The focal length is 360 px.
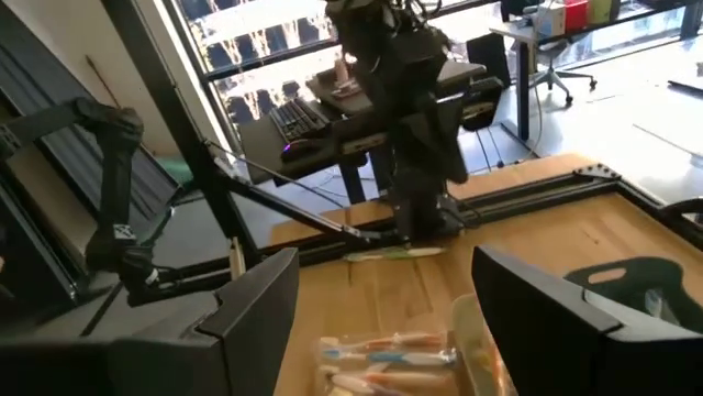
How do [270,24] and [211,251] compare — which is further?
[270,24]

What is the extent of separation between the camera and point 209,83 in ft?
11.516

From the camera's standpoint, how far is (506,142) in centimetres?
264.3

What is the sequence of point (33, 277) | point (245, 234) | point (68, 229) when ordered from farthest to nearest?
point (68, 229) → point (33, 277) → point (245, 234)

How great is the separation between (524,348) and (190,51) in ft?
12.785

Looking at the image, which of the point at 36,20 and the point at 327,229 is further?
the point at 36,20

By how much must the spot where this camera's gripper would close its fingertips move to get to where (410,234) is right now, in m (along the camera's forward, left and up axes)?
(0.585, -0.090, -0.054)

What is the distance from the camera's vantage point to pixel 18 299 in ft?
7.213

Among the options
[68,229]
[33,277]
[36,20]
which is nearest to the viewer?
[33,277]

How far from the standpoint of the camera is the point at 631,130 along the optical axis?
2395 mm

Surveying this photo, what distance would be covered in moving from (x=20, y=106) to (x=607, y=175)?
2786 millimetres

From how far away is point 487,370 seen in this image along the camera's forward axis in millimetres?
429

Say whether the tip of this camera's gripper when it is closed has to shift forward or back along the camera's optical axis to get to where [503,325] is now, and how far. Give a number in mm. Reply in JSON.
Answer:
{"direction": "back", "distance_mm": 21}

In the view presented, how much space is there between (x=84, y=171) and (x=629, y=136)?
365.4cm

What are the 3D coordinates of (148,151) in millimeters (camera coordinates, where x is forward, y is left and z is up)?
(3283, 1953, 429)

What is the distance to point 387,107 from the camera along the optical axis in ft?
1.174

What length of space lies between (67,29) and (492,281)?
3954mm

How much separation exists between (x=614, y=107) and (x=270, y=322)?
3.386 meters

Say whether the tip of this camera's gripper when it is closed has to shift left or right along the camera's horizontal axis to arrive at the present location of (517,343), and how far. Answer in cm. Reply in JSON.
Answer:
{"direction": "right", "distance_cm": 2.7}

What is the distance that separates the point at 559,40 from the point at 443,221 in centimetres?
191.6

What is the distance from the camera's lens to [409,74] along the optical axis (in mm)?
334

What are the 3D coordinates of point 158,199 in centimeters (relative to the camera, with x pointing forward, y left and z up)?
(302.2, 171.1, -2.0)

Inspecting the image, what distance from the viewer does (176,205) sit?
312.5cm

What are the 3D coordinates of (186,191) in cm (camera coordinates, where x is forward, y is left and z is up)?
(326.6, 159.2, 5.0)

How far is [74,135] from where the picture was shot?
237.1 cm

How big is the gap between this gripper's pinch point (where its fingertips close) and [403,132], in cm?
25.3

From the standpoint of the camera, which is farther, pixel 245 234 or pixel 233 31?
pixel 233 31
